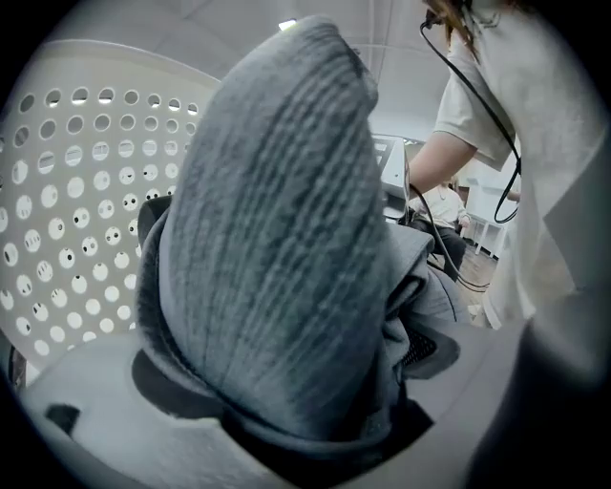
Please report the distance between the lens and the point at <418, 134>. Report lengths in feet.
The camera sees the point at <418, 134> at a depth of 7.4 ft.

